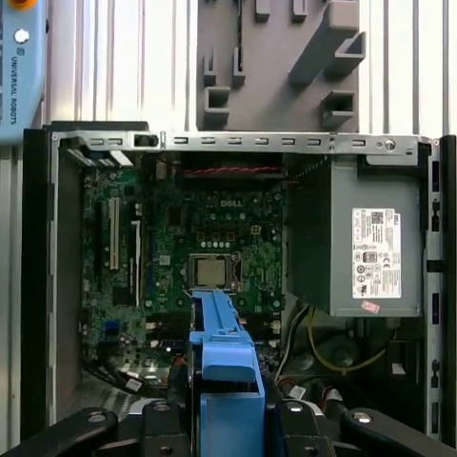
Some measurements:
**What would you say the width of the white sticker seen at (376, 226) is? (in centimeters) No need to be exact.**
about 4 cm

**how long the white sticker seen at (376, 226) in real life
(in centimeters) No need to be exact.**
about 8 cm

